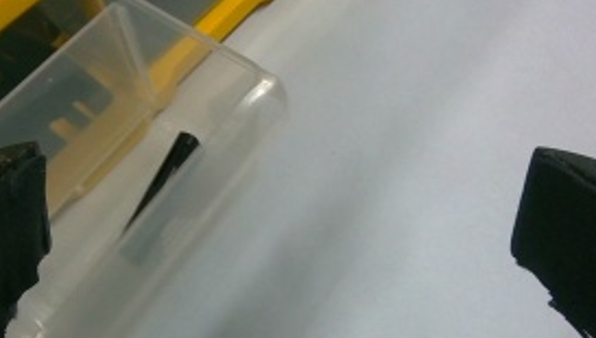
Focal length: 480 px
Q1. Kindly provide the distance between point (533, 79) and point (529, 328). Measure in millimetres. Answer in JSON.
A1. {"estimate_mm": 139}

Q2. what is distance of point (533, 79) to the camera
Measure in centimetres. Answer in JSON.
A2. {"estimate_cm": 28.5}

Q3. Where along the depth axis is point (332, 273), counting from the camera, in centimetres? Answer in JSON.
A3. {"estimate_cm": 22.8}

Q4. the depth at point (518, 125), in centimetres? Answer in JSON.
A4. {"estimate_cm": 27.1}

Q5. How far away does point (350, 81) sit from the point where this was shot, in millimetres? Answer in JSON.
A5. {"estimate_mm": 277}

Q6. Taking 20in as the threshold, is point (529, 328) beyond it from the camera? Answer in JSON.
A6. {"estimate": false}

